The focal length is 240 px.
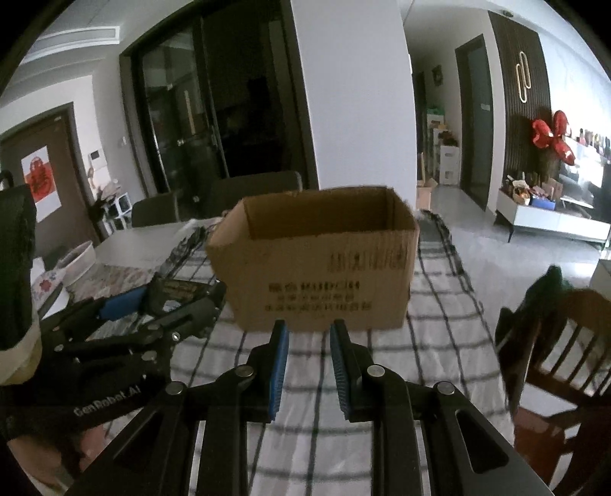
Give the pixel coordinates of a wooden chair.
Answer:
[565, 343]

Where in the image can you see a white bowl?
(76, 260)

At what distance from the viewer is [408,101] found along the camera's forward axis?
38.05 inches

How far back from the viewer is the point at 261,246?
0.232 m

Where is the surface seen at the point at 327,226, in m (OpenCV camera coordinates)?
(0.029, -0.058, 0.367)

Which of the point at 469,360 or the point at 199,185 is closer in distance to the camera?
the point at 469,360

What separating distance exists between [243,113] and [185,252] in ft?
4.133

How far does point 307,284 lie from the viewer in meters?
0.256

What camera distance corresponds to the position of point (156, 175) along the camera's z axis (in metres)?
1.644

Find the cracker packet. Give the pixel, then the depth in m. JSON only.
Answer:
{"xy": [174, 294], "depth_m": 0.155}

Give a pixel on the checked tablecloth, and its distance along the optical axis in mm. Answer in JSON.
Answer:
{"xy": [432, 343], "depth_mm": 262}

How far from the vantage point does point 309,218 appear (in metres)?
0.362

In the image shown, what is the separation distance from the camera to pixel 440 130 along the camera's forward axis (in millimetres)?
2704

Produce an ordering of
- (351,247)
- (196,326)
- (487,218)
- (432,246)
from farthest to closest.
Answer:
(487,218), (432,246), (351,247), (196,326)

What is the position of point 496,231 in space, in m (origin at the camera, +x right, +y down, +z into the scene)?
(1.797, -0.299, 1.721)

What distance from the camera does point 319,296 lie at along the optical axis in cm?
26.6

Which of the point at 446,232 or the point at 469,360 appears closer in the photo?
the point at 469,360

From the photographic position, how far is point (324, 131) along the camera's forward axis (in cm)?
116.9

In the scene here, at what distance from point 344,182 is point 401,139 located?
0.432m

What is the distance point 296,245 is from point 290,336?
0.478 feet

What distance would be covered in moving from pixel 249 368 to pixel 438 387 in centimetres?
6.8
